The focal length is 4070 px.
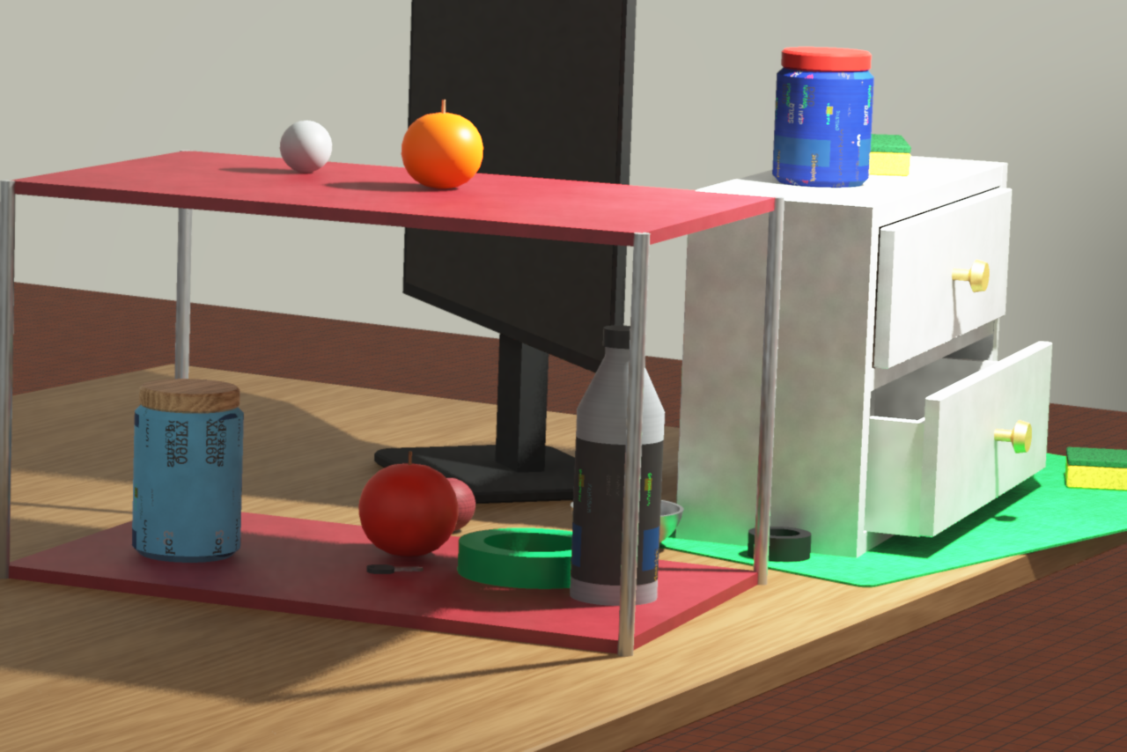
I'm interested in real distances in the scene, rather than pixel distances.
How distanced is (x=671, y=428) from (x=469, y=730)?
1220mm

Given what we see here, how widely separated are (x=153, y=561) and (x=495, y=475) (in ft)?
1.585

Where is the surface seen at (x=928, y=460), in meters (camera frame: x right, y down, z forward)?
(0.289, 0.067, 3.219)

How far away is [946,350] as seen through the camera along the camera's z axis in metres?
3.426

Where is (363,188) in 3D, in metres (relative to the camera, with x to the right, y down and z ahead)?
(-0.149, -0.140, 3.034)

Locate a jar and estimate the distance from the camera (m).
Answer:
(187, 470), 3.057 m

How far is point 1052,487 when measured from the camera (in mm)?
3571

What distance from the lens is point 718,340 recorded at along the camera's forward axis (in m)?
3.241

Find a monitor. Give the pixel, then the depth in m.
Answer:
(521, 289), 3.456 m

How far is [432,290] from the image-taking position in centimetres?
366.4

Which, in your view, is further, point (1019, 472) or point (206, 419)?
point (1019, 472)

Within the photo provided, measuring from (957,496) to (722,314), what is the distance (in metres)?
0.245

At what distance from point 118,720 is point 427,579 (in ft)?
1.542

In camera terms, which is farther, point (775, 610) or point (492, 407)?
point (492, 407)

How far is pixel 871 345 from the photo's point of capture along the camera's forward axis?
321.0 cm

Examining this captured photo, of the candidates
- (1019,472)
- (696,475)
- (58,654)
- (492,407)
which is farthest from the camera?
(492,407)

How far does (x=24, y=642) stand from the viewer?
283.0 centimetres

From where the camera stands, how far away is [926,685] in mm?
5716

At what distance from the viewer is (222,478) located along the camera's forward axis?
3069mm
